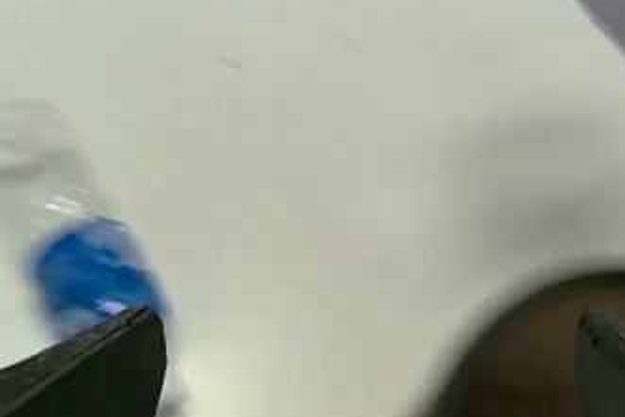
Q: How far is the bottle at x=82, y=261 from my fingertips, in cm?
A: 32.3 cm
